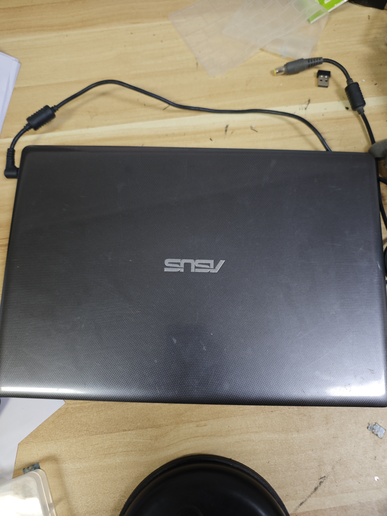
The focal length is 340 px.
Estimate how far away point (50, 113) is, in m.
0.351
